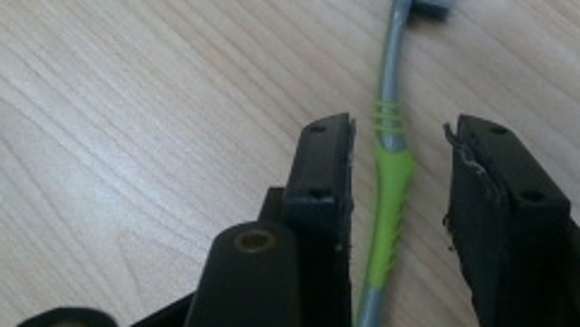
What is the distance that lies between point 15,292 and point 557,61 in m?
0.173

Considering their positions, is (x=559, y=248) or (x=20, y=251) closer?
(x=559, y=248)

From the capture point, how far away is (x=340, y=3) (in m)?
0.154

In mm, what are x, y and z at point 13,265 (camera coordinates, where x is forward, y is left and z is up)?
(164, 80, -30)

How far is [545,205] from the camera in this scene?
0.069 meters

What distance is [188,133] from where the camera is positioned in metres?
0.159

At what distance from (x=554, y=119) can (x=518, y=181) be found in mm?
84

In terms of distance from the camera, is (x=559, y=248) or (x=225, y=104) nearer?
(x=559, y=248)

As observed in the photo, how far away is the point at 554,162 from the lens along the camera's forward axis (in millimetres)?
145

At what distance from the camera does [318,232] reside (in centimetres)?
7.7

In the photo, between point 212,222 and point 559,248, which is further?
point 212,222

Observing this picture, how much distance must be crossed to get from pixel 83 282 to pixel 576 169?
147 millimetres

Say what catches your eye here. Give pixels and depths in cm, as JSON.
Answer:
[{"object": "toothbrush", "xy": [388, 174], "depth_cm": 14.0}]

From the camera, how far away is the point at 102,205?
161 mm

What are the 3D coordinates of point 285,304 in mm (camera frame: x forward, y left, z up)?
(61, 0, -16)

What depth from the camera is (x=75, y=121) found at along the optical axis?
6.43 inches

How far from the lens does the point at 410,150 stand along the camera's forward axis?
5.91 inches
